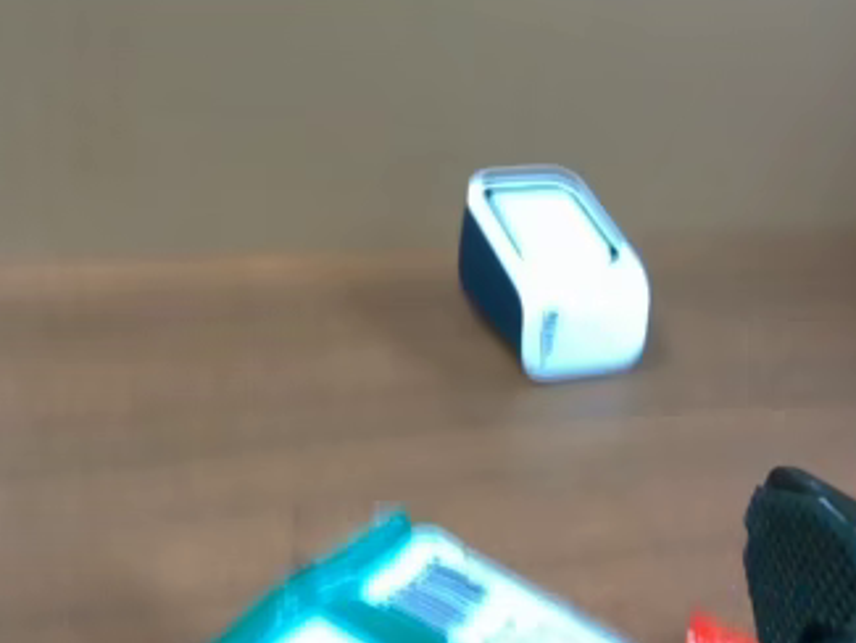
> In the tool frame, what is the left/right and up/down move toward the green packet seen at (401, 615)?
Right by 1.4in and down by 7.8in.
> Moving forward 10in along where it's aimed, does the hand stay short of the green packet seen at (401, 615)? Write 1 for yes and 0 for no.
0
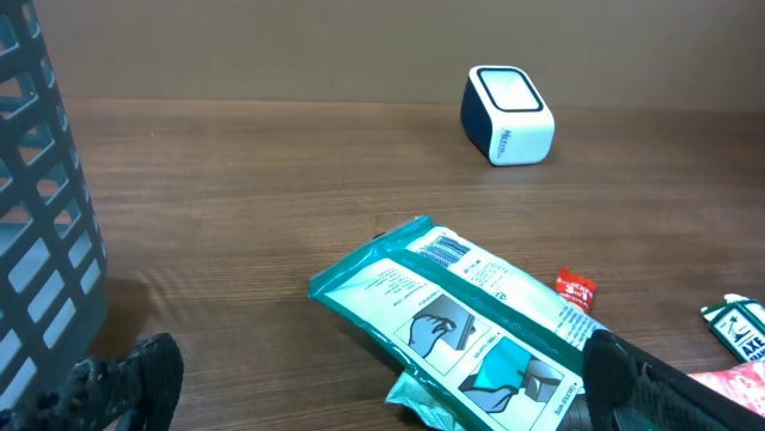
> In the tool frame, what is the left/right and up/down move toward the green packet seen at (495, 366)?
Right by 2.5in and down by 4.0in.
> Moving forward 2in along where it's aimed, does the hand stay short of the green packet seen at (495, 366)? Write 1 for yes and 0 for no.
1
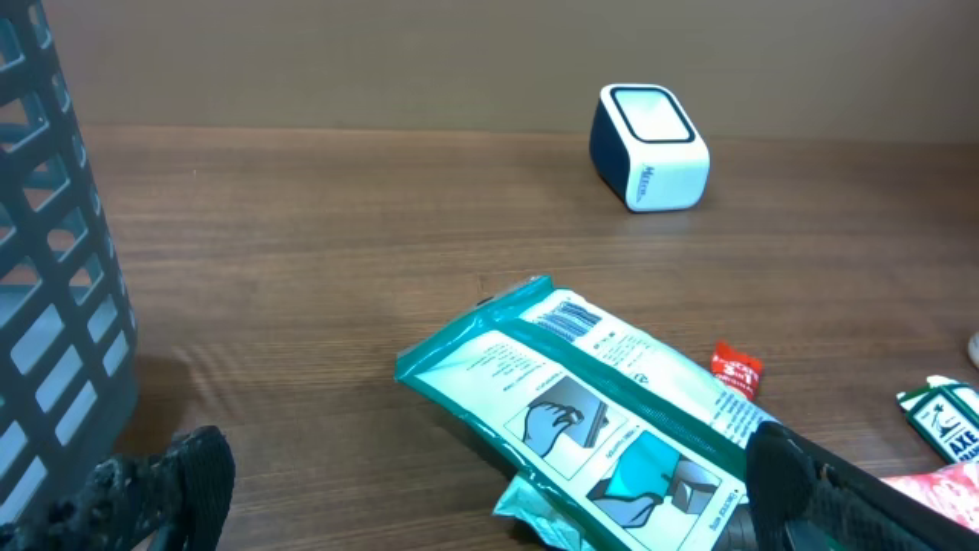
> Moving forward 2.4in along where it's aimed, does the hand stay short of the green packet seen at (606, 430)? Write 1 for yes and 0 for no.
1
